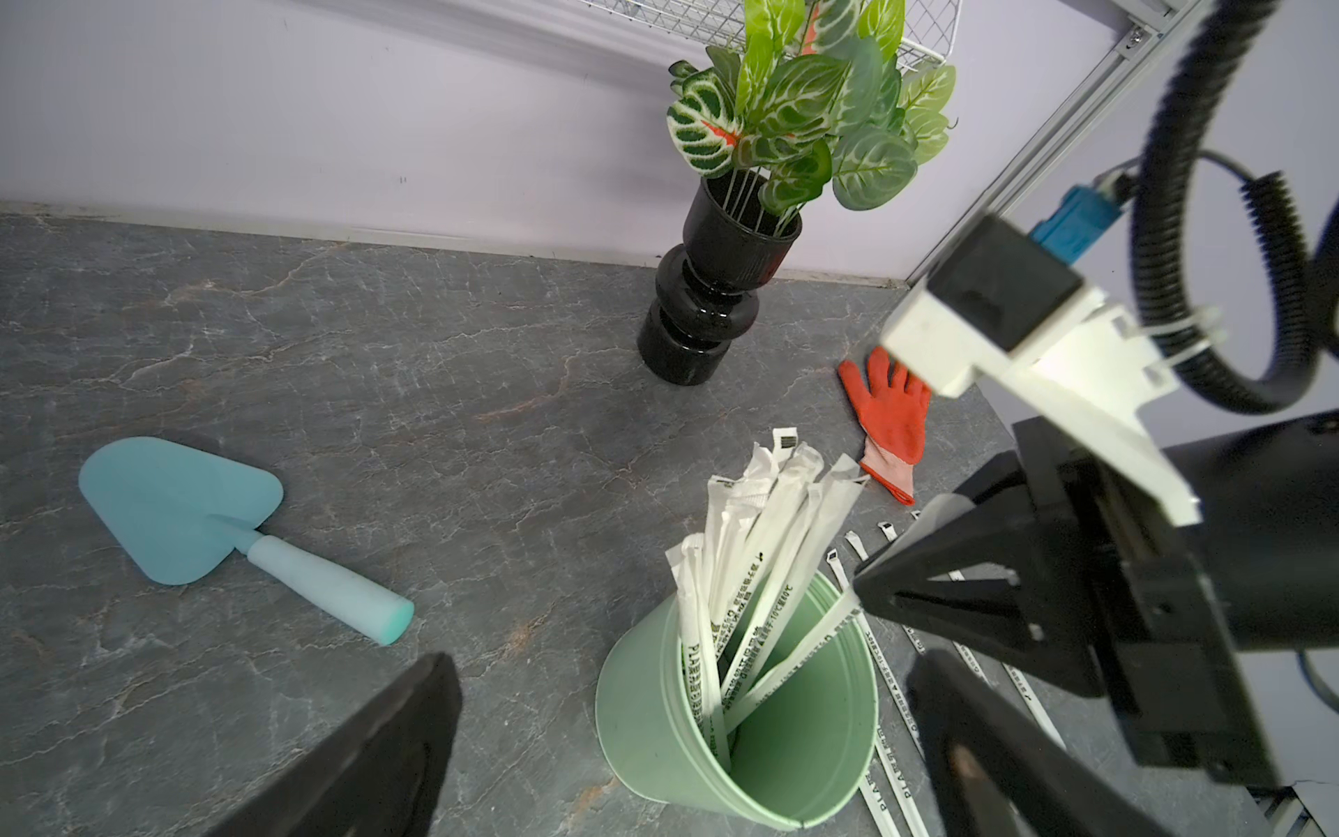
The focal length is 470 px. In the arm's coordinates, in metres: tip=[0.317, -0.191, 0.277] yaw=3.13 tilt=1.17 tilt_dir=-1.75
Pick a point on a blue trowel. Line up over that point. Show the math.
Blue trowel: at (183, 503)
Going straight down, the gripper lands at: (522, 764)
Error right in the image ≈ -0.227 m
Error up in the image ≈ 0.119 m
Image right, in the arm's axes = (cos(yaw), sin(yaw)) = (cos(3.13), sin(3.13)) = (-1.000, 0.012)
Image up, in the arm's axes = (-sin(yaw), cos(yaw)) = (-0.012, -1.000)
Move = error right × image right + error up × image up = -0.227 × (-1.000, 0.012) + 0.119 × (-0.012, -1.000) = (0.226, -0.122) m
Goal = tip + move = (0.317, -0.191) + (0.226, -0.122) = (0.543, -0.313) m
Length of the move = √(0.226² + (-0.122)²) = 0.257 m
Lined up before the move (within 0.02 m)? 0.257 ≥ 0.02, so no
